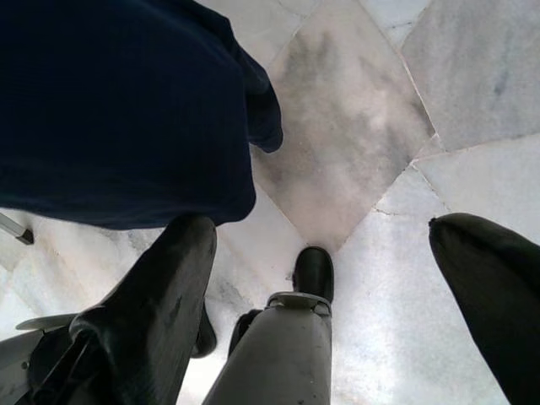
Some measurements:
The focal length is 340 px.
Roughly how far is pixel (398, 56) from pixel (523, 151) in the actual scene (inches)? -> It's about 10 in.
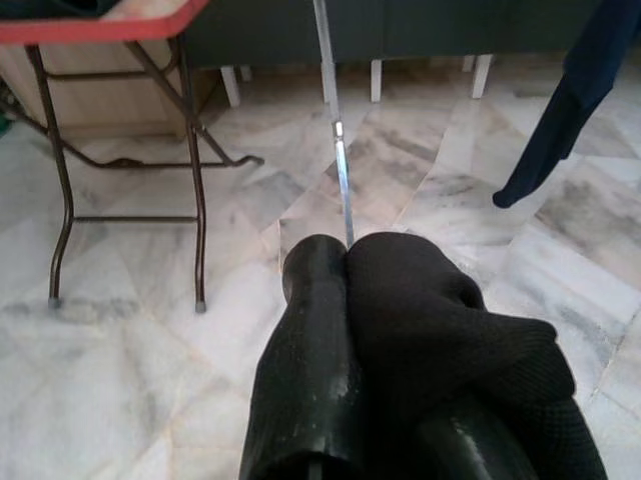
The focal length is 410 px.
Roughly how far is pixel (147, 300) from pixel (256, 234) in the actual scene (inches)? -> It's about 13 in.
